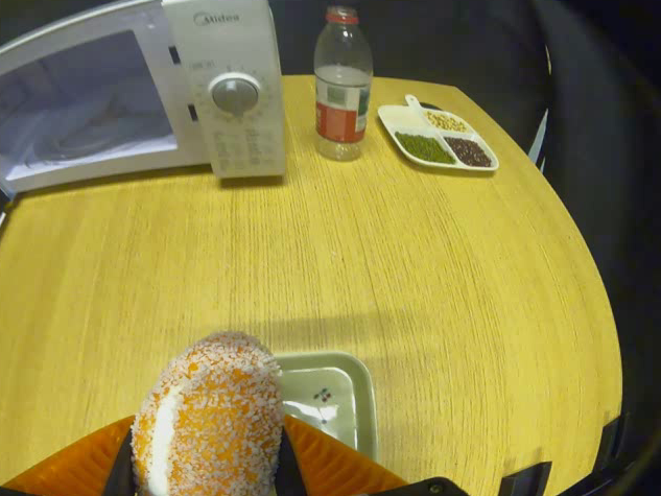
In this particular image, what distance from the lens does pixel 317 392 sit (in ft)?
0.79

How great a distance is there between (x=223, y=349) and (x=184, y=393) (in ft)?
0.09

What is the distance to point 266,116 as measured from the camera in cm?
28.9

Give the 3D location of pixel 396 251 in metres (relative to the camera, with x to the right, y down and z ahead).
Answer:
(0.067, 0.002, 0.331)

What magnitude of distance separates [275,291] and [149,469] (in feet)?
0.71

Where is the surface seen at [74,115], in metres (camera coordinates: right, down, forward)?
(-0.341, -0.240, 0.347)

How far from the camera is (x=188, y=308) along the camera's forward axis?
0.27 m

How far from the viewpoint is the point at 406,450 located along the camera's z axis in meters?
0.22

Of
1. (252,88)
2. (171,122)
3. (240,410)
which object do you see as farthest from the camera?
(171,122)

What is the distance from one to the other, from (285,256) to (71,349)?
0.23 meters

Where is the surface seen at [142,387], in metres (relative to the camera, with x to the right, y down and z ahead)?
(-0.143, 0.128, 0.214)

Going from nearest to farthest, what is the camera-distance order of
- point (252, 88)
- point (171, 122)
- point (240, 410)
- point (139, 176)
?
point (240, 410) < point (252, 88) < point (171, 122) < point (139, 176)

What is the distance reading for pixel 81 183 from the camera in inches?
13.68

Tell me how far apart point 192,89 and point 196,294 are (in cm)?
21.2

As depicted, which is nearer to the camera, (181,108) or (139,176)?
(181,108)

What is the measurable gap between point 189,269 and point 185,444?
0.23 metres

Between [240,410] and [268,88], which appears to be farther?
[268,88]

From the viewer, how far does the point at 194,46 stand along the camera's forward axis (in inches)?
8.33

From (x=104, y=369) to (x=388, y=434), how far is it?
0.811 feet

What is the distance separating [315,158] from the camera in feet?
1.34

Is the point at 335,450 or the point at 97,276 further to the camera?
the point at 97,276

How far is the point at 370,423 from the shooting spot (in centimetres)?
22.5

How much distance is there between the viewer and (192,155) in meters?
0.35
